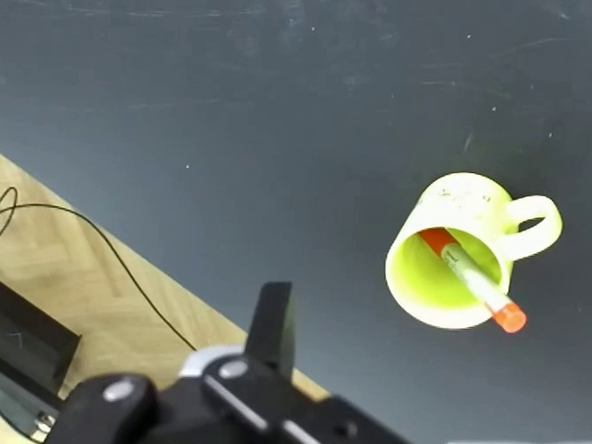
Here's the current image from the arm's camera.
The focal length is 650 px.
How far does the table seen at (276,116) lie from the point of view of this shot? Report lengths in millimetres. 551mm.
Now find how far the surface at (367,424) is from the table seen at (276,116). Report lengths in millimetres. 475mm.
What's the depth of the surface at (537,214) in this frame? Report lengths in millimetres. 465mm.
